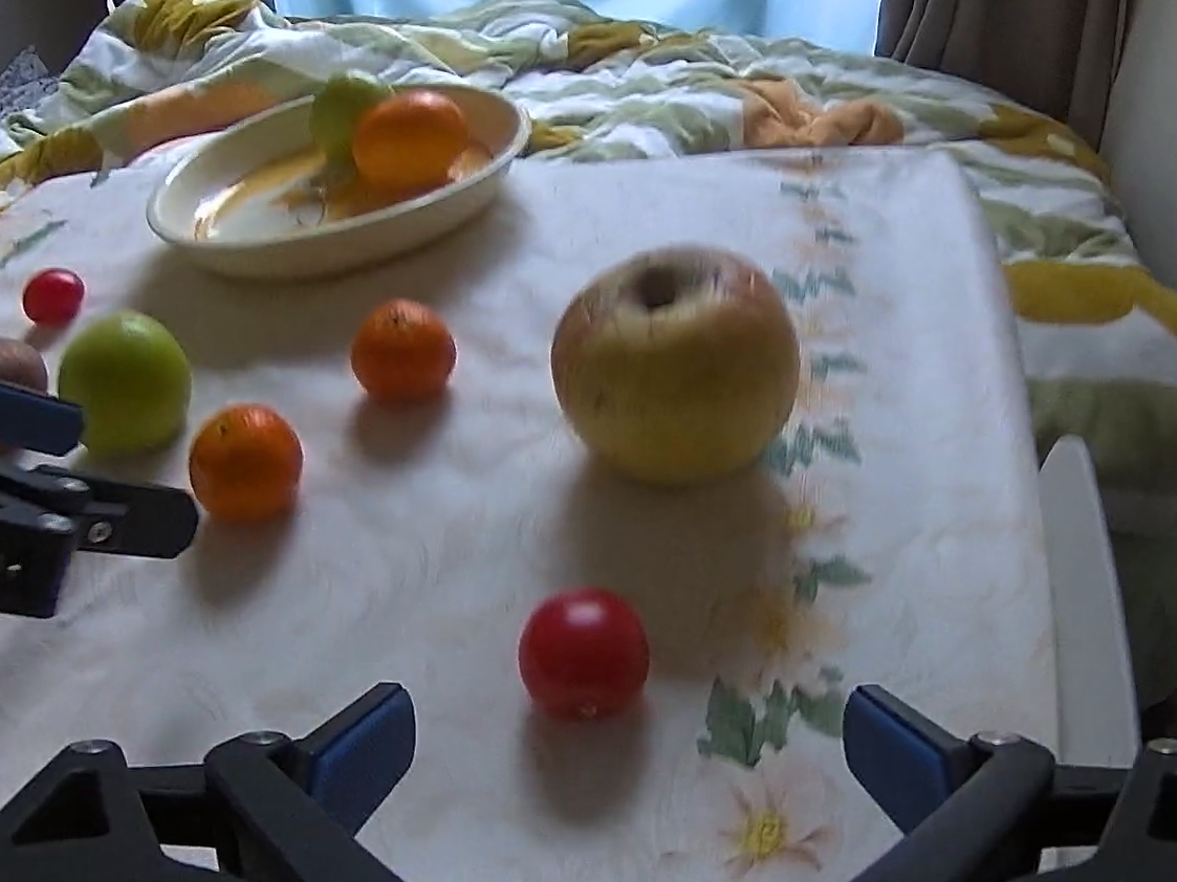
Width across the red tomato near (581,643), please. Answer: 30 mm
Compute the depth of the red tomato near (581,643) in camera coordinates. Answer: 174 mm
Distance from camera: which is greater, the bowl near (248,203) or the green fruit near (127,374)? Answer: The bowl
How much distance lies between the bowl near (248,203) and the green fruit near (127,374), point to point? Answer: 183 mm
